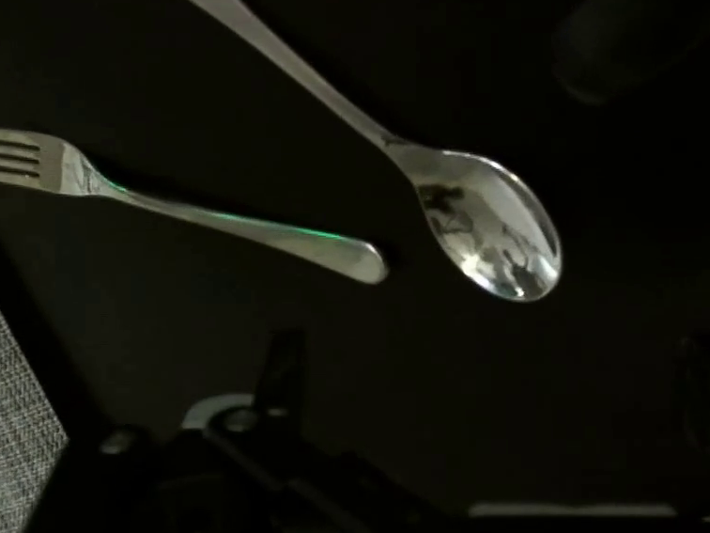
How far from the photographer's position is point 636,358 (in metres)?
0.219

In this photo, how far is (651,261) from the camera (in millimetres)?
208

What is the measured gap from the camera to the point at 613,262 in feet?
0.695

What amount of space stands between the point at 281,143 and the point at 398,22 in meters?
0.056

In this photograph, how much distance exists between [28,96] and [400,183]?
14.8 centimetres

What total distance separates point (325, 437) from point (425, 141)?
0.411ft

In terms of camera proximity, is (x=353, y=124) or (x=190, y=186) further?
(x=190, y=186)

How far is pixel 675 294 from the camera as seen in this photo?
0.209 m

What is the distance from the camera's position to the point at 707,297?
206 mm

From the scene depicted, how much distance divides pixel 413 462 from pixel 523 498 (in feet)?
0.139

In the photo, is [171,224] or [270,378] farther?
[171,224]

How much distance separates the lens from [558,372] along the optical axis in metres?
0.230

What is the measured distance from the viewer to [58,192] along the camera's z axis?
0.270 metres

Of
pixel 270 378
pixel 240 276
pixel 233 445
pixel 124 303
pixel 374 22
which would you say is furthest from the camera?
pixel 124 303

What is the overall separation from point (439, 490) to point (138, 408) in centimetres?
13.6

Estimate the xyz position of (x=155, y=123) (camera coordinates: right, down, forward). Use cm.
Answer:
(-7.2, -5.1, 24.9)

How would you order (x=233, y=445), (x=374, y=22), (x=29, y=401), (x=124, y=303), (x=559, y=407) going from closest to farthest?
(x=233, y=445) → (x=374, y=22) → (x=559, y=407) → (x=124, y=303) → (x=29, y=401)

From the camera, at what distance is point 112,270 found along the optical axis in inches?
11.01

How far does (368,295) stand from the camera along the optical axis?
0.244m

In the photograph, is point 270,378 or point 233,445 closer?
point 233,445

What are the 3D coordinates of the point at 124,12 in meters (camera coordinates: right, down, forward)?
(-0.079, -0.086, 0.238)

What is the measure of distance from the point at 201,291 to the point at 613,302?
0.151m

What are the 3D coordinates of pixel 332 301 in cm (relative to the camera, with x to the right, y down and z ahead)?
(-0.8, 1.3, 25.0)
